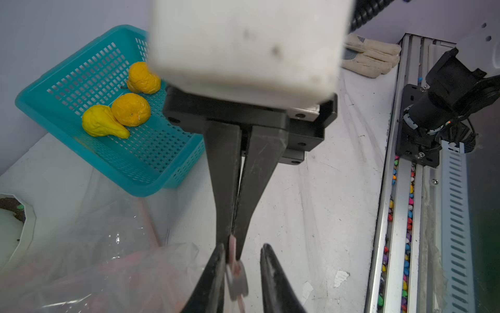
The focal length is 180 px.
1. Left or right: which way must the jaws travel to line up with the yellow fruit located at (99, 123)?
left
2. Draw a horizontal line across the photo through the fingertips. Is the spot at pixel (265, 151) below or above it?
above
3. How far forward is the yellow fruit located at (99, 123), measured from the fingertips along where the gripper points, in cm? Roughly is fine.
roughly 28 cm
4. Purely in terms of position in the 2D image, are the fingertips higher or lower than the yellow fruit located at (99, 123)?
lower
